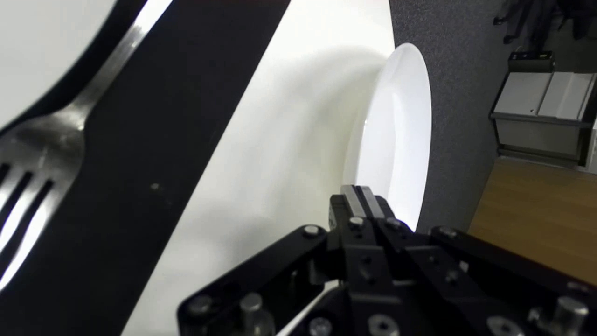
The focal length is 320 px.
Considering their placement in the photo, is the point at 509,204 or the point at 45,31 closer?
the point at 45,31

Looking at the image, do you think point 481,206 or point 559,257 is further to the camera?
point 481,206

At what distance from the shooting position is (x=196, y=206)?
0.167 m

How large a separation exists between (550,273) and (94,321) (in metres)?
0.178

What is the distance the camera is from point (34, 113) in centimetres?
11.1

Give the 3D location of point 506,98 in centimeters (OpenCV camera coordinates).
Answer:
(188.8, -61.6, 283.8)

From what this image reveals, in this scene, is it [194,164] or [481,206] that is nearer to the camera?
[194,164]

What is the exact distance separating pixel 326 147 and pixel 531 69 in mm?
3378

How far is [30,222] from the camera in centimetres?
11.6

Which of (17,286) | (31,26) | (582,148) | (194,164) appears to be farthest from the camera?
(582,148)

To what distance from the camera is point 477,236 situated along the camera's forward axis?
3.142 meters

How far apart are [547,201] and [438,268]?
3.617 meters

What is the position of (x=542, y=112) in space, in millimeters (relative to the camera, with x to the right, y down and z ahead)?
(2023, -449, 2596)

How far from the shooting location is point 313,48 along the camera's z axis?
0.199m

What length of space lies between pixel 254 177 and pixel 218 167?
1.05 inches

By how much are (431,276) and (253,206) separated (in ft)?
0.408

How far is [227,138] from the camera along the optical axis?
17.0 cm

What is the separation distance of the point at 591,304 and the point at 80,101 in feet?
0.562

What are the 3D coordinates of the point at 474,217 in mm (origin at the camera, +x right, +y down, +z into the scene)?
(1822, 508, 3227)

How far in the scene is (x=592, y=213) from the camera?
2.684 meters

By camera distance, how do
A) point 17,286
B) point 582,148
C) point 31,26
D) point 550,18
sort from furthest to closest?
point 550,18 > point 582,148 > point 17,286 > point 31,26

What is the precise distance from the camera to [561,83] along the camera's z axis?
2.591 m

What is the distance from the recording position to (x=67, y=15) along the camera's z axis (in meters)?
0.096
